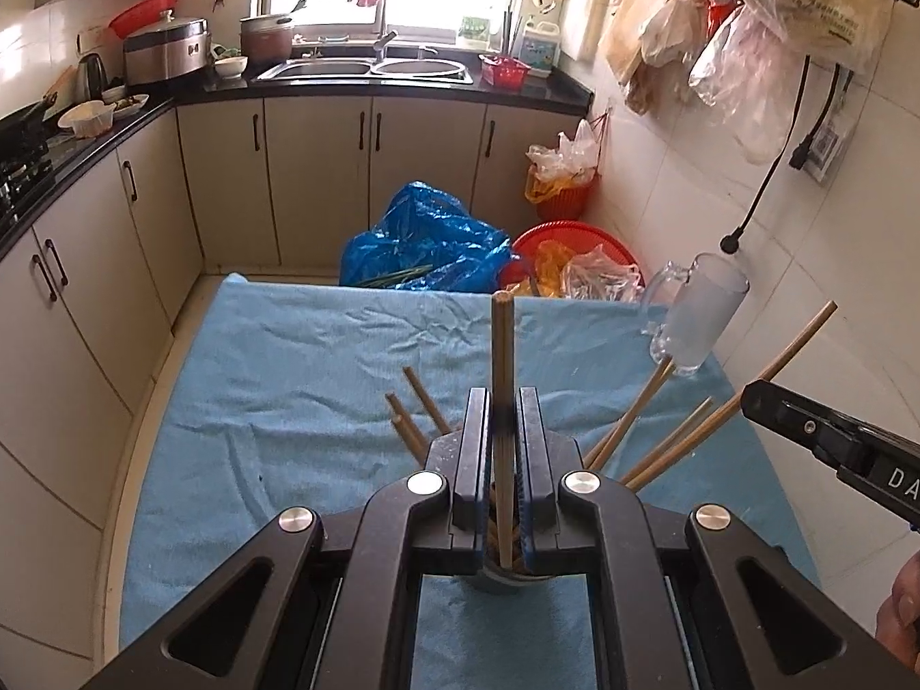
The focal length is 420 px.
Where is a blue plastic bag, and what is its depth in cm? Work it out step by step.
Location: (425, 226)
Edge pixels: (365, 232), (509, 242)
Size in pixels = √((509 − 365)² + (242 − 232)²) = 144 px
Physical size ≈ 29.2 cm
Distance from the camera = focal length × physical size ÷ size in pixels = 420 × 29.2 ÷ 144 = 85.2 cm
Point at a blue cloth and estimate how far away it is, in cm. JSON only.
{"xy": [276, 417], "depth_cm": 36.7}
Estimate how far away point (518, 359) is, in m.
0.50
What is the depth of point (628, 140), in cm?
106.7
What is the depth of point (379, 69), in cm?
131.6
